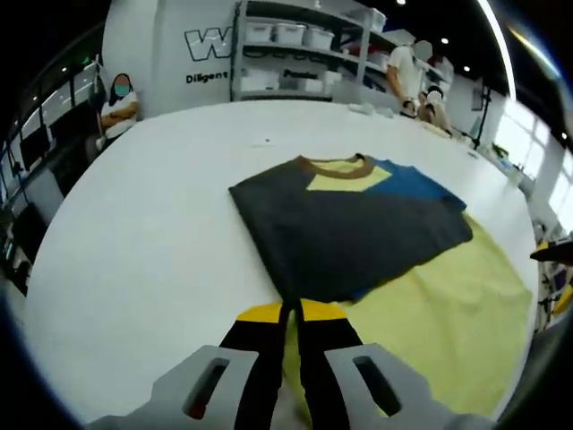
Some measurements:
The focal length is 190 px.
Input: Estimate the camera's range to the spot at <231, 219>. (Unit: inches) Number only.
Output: 7.1
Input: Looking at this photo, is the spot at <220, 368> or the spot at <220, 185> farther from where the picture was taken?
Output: spot at <220, 185>
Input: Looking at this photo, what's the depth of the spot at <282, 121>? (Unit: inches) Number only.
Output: 18.8
